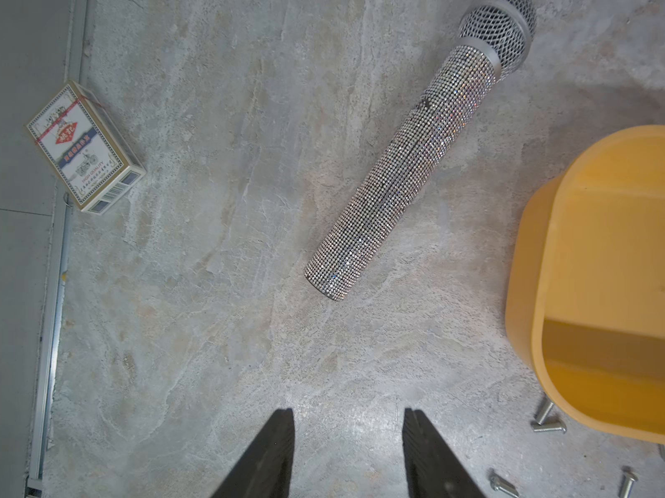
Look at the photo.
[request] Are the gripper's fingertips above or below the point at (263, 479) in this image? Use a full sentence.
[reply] In the image, the gripper's fingertips are above the point at (263, 479).
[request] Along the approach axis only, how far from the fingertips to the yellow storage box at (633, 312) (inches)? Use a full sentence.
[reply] Moving straight along its axis, the tool tip reaches the level of the yellow storage box at (633, 312) after 4.3 in.
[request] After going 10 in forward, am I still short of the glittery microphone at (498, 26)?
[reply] No
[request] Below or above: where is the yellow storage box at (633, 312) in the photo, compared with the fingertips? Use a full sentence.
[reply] In the photo, the yellow storage box at (633, 312) is above the fingertips.
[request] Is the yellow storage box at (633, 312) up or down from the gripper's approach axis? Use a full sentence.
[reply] To aim directly at the yellow storage box at (633, 312), the end effector must shift, in its own frame, down.
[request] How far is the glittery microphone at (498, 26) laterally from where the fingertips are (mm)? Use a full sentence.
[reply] For the fingers to line up with the glittery microphone at (498, 26), the hand should shift 92 mm right.
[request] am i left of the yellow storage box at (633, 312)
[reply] Yes
